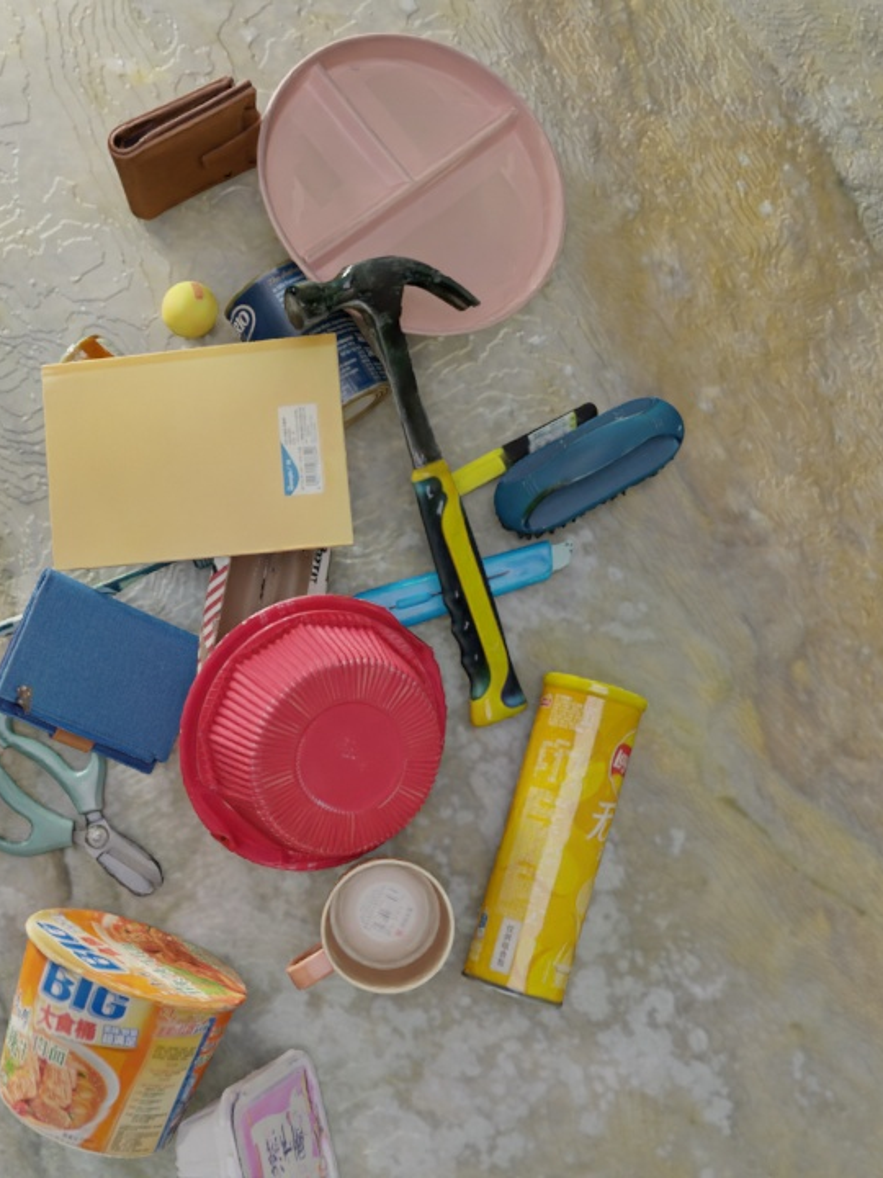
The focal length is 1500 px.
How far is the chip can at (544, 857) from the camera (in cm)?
100.2
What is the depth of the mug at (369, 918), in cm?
98.5
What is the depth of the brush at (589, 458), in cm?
103.0
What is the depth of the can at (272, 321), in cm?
104.9
